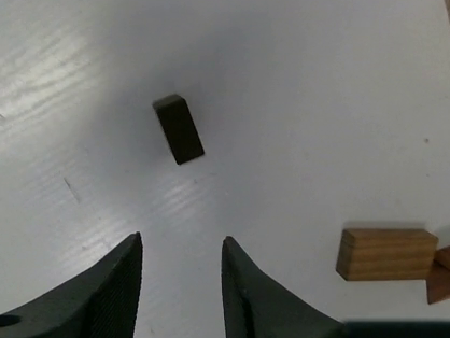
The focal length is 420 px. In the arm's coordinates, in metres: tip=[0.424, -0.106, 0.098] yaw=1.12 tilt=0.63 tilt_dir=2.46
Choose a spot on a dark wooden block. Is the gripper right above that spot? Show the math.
Dark wooden block: at (172, 110)
Spot straight below the gripper: (161, 181)
Offset right in the image ≈ 0.004 m
Offset up in the image ≈ 0.042 m
Image right, in the arm's axes = (cos(yaw), sin(yaw)) = (cos(1.12), sin(1.12)) = (0.436, 0.900)
Image up, in the arm's axes = (-sin(yaw), cos(yaw)) = (-0.900, 0.436)
Move = offset right × image right + offset up × image up = 0.004 × (0.436, 0.900) + 0.042 × (-0.900, 0.436) = (-0.036, 0.022) m
Goal = tip + move = (0.424, -0.106) + (-0.036, 0.022) = (0.388, -0.084) m
Length of the move = √((-0.036)² + 0.022²) = 0.042 m
Lined up (within 0.02 m)? 0.042 ≥ 0.02, so no
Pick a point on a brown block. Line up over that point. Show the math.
Brown block: at (374, 254)
Spot straight below the gripper: (161, 181)
Offset right in the image ≈ 0.129 m
Offset up in the image ≈ -0.048 m
Image right, in the arm's axes = (cos(yaw), sin(yaw)) = (cos(1.12), sin(1.12)) = (0.436, 0.900)
Image up, in the arm's axes = (-sin(yaw), cos(yaw)) = (-0.900, 0.436)
Move = offset right × image right + offset up × image up = 0.129 × (0.436, 0.900) + (-0.048) × (-0.900, 0.436) = (0.099, 0.095) m
Goal = tip + move = (0.424, -0.106) + (0.099, 0.095) = (0.523, -0.011) m
Length of the move = √(0.099² + 0.095²) = 0.137 m
Already lined up (within 0.02 m)? 0.137 ≥ 0.02, so no
